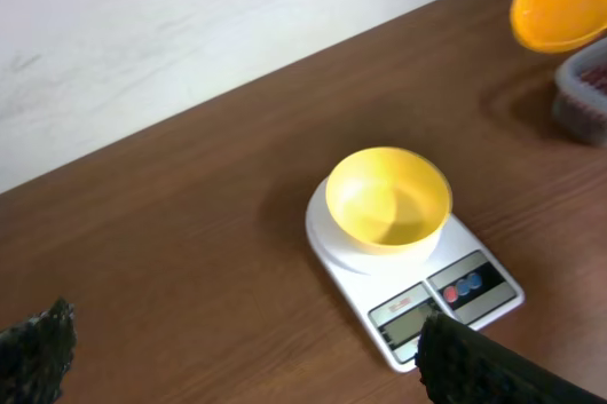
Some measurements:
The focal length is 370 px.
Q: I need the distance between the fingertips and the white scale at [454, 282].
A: 13.8 inches
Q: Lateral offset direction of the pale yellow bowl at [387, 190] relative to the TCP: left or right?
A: Right
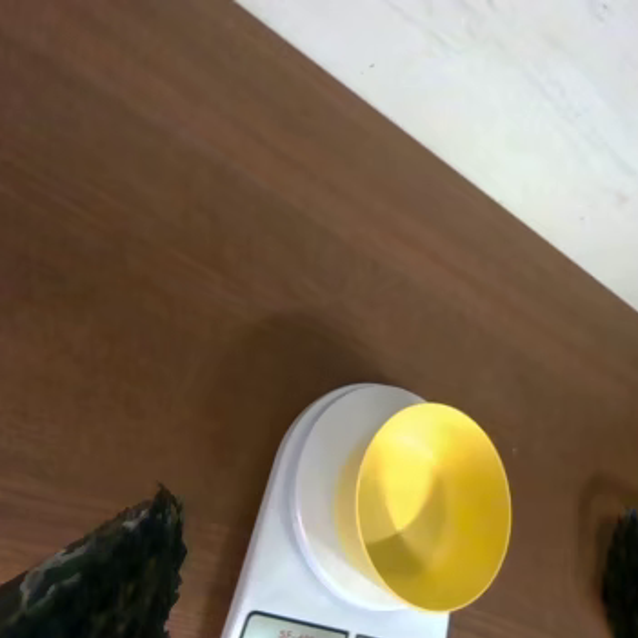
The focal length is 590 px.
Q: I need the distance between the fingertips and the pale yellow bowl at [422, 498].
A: 12.2 inches
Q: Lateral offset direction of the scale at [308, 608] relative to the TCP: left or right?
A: Left
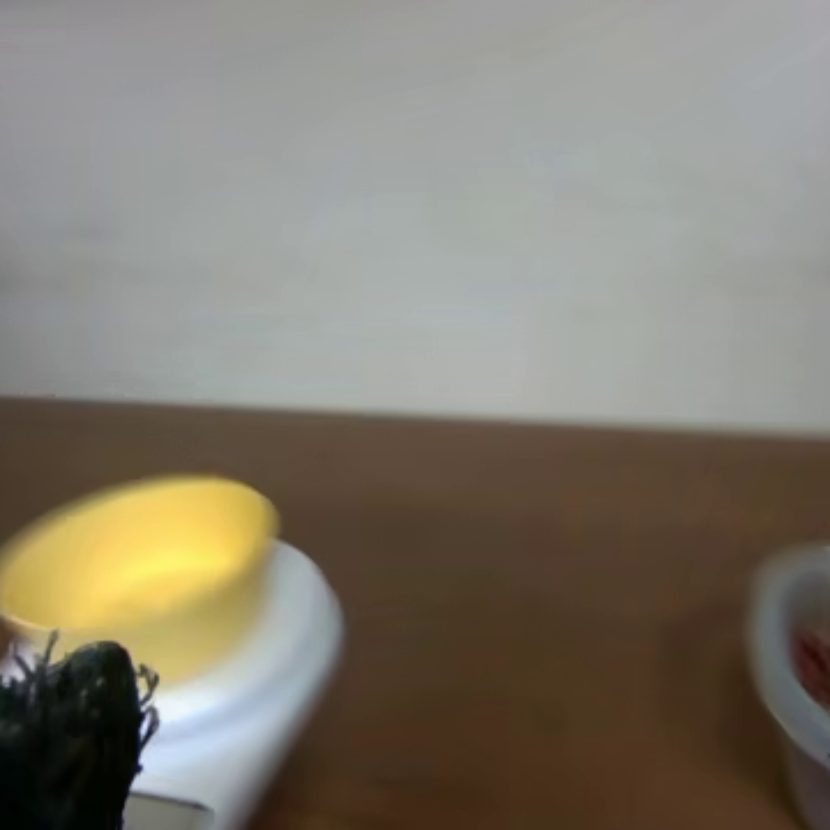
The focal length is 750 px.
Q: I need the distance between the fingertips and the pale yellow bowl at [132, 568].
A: 13.9 inches
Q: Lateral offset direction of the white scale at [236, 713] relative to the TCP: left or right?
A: Left
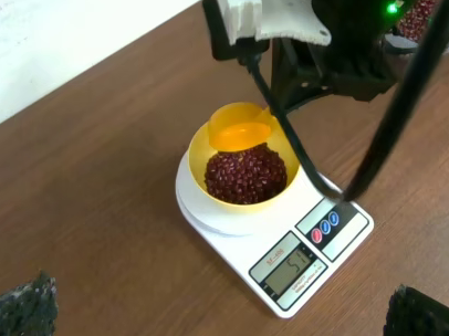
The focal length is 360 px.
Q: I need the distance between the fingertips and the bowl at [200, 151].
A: 12.5 inches
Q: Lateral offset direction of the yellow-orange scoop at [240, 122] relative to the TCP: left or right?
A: Right
